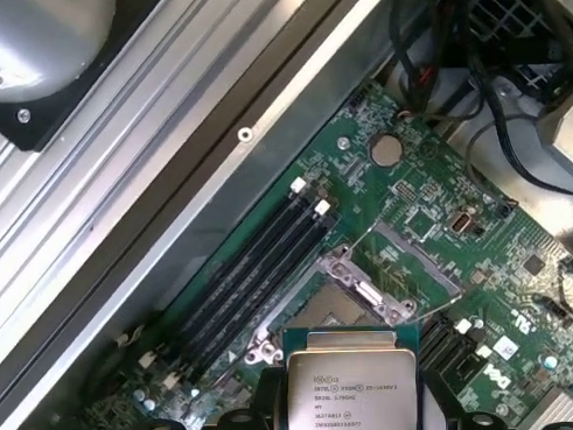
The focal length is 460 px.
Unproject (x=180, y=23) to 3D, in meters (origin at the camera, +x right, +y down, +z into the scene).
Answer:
(-0.075, -0.136, 0.339)

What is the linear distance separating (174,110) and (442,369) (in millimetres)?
259

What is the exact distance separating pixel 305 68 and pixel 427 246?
0.181m

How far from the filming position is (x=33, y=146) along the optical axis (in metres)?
0.339

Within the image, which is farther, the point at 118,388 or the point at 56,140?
the point at 56,140

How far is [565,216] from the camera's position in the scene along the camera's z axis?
30.0 cm

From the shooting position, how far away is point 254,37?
1.096ft

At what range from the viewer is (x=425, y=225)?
296 millimetres

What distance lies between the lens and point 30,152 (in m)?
0.348

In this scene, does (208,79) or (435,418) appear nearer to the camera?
(435,418)

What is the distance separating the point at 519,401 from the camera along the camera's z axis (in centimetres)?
28.8

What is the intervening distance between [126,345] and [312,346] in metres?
0.193

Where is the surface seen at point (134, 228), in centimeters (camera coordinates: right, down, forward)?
(-5.0, 0.5, 15.6)

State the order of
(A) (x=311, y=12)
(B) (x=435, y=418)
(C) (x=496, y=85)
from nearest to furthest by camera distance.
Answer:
1. (B) (x=435, y=418)
2. (A) (x=311, y=12)
3. (C) (x=496, y=85)

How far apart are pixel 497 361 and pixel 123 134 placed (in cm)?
30.6

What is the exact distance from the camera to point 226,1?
13.23 inches

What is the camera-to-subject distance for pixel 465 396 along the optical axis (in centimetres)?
29.1

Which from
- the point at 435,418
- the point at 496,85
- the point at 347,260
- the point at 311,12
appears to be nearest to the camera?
the point at 435,418

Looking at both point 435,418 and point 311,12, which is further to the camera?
point 311,12

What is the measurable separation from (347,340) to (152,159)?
0.245m

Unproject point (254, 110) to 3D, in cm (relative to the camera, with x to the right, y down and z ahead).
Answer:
(-1.0, -3.4, 15.4)

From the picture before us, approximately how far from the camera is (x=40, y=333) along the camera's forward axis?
158mm

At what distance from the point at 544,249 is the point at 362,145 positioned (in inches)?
5.43
